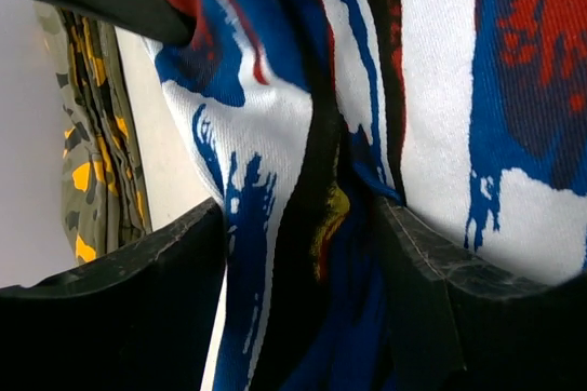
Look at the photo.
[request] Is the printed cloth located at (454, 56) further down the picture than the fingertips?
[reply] No.
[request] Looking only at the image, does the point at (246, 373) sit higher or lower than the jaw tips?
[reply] Lower.
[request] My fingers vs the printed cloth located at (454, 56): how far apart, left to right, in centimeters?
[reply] Right 4.1 centimeters.
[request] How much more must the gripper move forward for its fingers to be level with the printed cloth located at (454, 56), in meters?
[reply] 0.010 meters.
